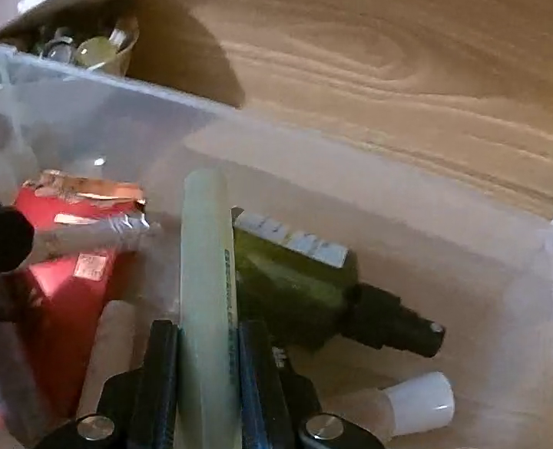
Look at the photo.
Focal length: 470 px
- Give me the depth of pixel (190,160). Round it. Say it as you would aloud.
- nineteen centimetres
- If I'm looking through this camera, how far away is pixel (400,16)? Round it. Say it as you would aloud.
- twenty-four centimetres
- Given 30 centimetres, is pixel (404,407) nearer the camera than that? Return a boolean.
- true
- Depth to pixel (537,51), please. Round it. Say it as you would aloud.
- twenty-three centimetres
